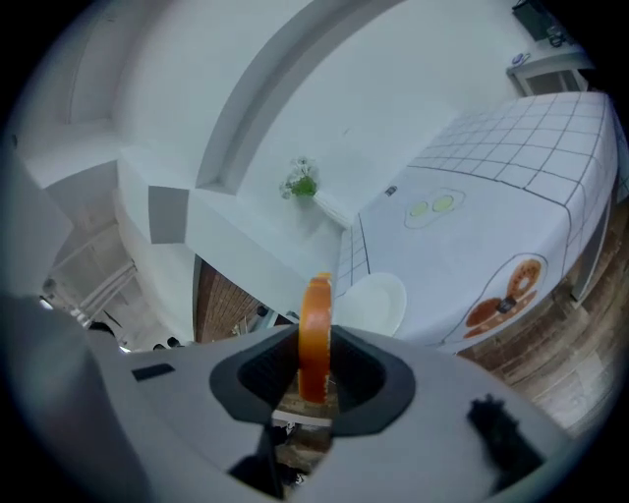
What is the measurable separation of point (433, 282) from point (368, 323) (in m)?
0.112

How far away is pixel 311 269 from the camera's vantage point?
0.748m

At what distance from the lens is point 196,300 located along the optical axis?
1.383 m

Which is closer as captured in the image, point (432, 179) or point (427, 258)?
point (427, 258)

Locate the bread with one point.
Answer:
[316, 313]

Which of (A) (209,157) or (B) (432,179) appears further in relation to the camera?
(A) (209,157)

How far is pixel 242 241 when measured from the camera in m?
0.633

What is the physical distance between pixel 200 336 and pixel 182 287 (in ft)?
7.248

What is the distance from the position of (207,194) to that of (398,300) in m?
0.845

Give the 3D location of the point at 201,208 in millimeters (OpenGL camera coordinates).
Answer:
(-536, 201, -581)

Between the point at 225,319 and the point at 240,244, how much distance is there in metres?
1.505

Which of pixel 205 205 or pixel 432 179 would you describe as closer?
pixel 432 179

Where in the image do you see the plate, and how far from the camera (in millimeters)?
(381,306), 209 millimeters

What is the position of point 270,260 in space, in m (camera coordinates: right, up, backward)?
(-0.208, -0.043, -0.661)

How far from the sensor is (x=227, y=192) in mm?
702

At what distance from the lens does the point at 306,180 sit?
0.546 m

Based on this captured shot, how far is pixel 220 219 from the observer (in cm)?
59.5

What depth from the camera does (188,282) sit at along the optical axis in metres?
1.095

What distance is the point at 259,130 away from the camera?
526mm
